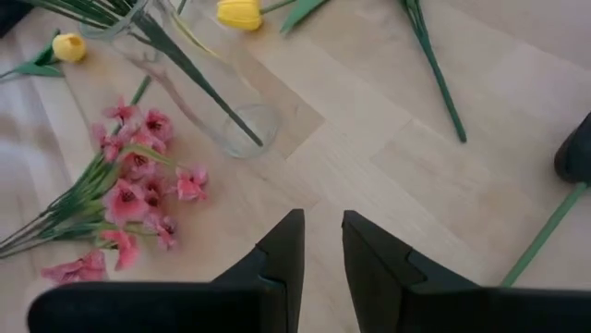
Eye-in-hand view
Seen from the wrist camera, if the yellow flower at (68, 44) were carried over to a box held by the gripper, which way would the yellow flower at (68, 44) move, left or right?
right
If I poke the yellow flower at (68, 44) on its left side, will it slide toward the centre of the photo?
yes
